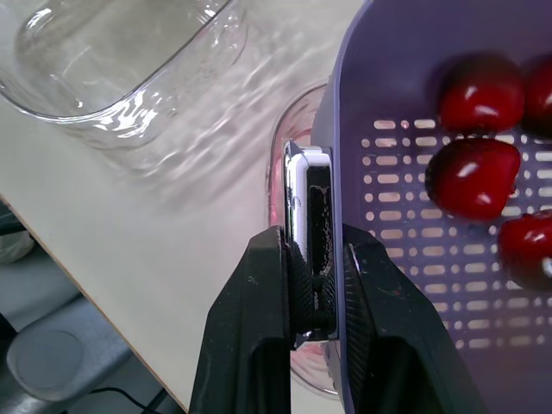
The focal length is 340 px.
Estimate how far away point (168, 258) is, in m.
0.22
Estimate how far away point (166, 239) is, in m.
0.23
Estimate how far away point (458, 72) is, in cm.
11.9
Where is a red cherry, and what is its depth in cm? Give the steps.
Location: (472, 172)
Edges: (457, 215), (483, 138)
Size in pixels = √((483 − 457)² + (215 − 138)²) = 81 px
Physical size ≈ 3.1 cm
Depth = focal length × physical size ÷ size in pixels = 340 × 3.1 ÷ 81 = 13.0 cm
